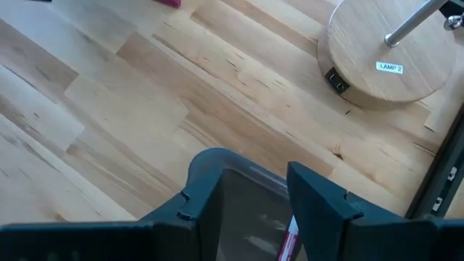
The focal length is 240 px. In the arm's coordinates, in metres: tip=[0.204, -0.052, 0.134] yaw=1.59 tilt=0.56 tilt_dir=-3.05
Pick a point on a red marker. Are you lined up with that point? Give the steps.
Red marker: at (291, 235)
Going straight down, the gripper lands at: (252, 175)
Gap right in the picture ~ 0.040 m
Gap up in the picture ~ -0.062 m
Picture right, in the arm's axes = (cos(yaw), sin(yaw)) = (cos(1.59), sin(1.59)) = (-0.019, 1.000)
Picture up, in the arm's axes = (-sin(yaw), cos(yaw)) = (-1.000, -0.019)
Move = gap right * picture right + gap up * picture up = 0.040 * (-0.019, 1.000) + (-0.062) * (-1.000, -0.019) = (0.061, 0.041) m
Goal = tip + move = (0.204, -0.052) + (0.061, 0.041) = (0.265, -0.011) m
Length of the move = sqrt(0.061**2 + 0.041**2) = 0.073 m
Lined up (within 0.02 m)? 0.073 >= 0.02, so no
